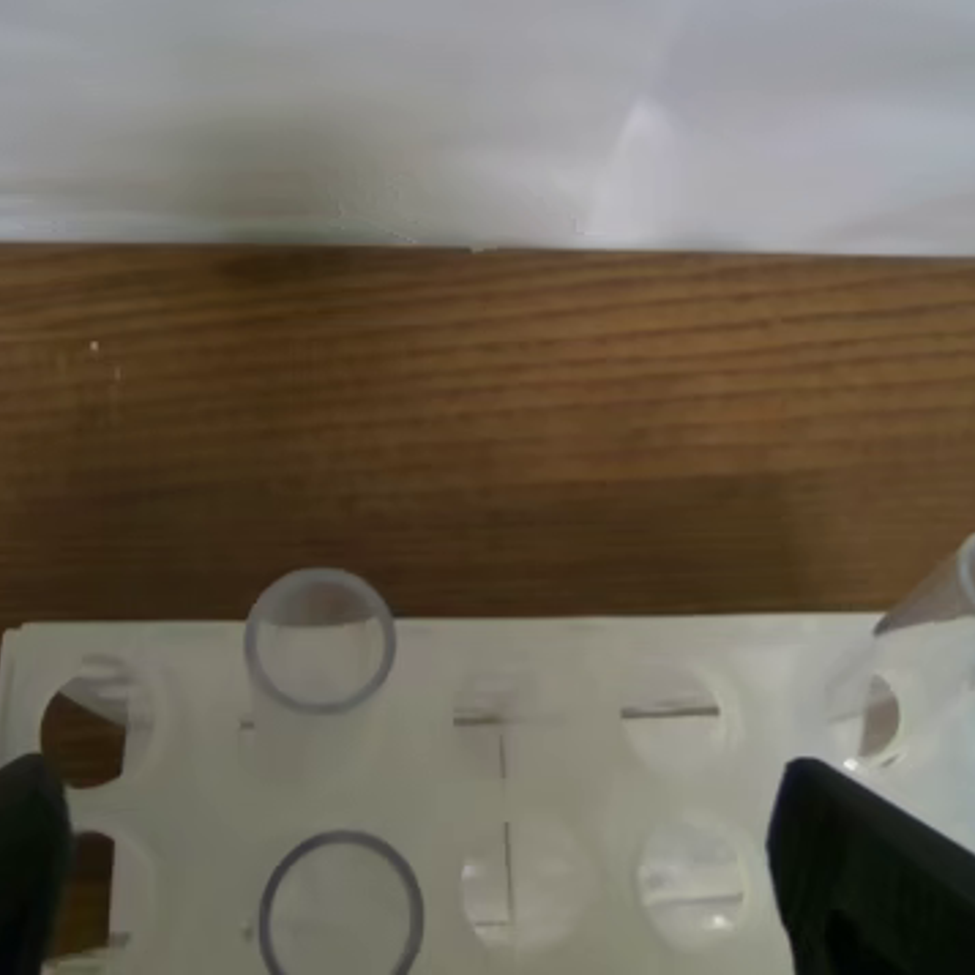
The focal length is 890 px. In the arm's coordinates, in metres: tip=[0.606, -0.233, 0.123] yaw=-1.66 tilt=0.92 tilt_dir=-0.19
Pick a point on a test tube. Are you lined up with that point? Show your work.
Test tube: pixel (968, 656)
Going straight down, the gripper lands at: (394, 835)
Error right in the image ≈ 0.091 m
Error up in the image ≈ 0.029 m
Image right, in the arm's axes = (cos(yaw), sin(yaw)) = (cos(-1.66), sin(-1.66)) = (-0.089, -0.996)
Image up, in the arm's axes = (-sin(yaw), cos(yaw)) = (0.996, -0.089)
Move = error right × image right + error up × image up = 0.091 × (-0.089, -0.996) + 0.029 × (0.996, -0.089) = (0.021, -0.093) m
Goal = tip + move = (0.606, -0.233) + (0.021, -0.093) = (0.627, -0.326) m
Distance to move = √(0.021² + (-0.093)²) = 0.095 m
Lined up (within 0.02 m)? 0.095 ≥ 0.02, so no
